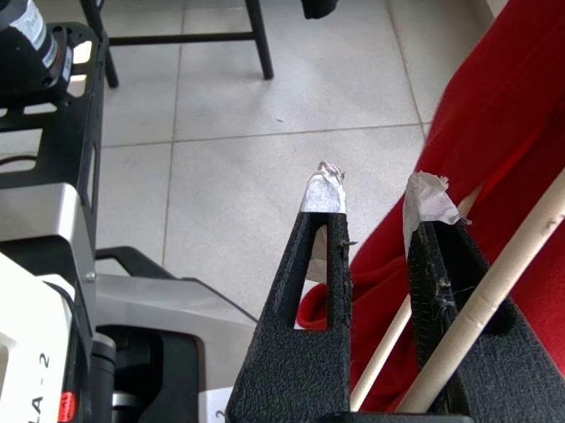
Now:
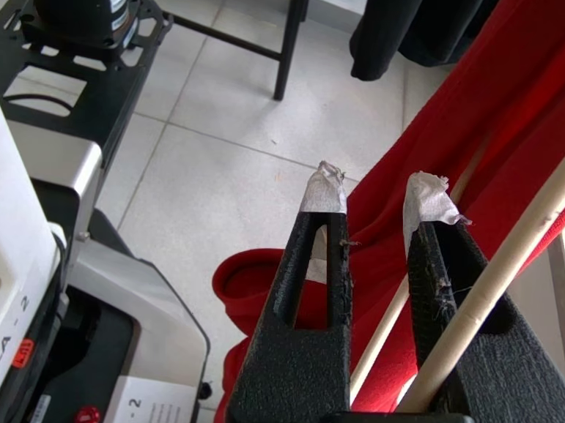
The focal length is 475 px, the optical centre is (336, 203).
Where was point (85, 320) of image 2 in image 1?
[154, 352]
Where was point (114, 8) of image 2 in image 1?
[37, 45]
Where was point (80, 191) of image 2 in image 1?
[68, 235]
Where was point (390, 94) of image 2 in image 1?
[378, 27]
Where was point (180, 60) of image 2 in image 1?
[165, 78]
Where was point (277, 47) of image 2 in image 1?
[248, 27]
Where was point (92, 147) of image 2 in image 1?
[65, 188]
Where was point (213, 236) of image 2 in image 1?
[253, 232]
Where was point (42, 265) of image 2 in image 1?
[49, 318]
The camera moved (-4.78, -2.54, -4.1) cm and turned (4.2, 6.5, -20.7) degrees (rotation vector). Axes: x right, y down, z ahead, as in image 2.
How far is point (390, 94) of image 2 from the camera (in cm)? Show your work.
In image 1: (378, 27)
Lens distortion: small
Without the rotation = (378, 27) rotated by (-4.2, -6.5, 20.7) degrees = (376, 82)
Parallax in x = 376 - 390 = -14 px
Pixels from centre = 376 - 336 = 40 px
Depth = (focal length * move right - pixels from centre * move ahead) / parallax = (475 * (-4.78) - 40 * (-4.1)) / (-14) = (-2270.5 - (-164)) / (-14) = -2106.5 / (-14) = 150.5 cm
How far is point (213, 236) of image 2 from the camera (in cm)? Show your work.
In image 1: (253, 232)
Lens distortion: small
Without the rotation = (253, 232) rotated by (-4.2, -6.5, 20.7) degrees = (185, 226)
Parallax in x = 185 - 213 = -28 px
Pixels from centre = 185 - 336 = -151 px
Depth = (focal length * move right - pixels from centre * move ahead) / parallax = (475 * (-4.78) - (-151) * (-4.1)) / (-28) = (-2270.5 - 619.1) / (-28) = -2889.6 / (-28) = 103.2 cm
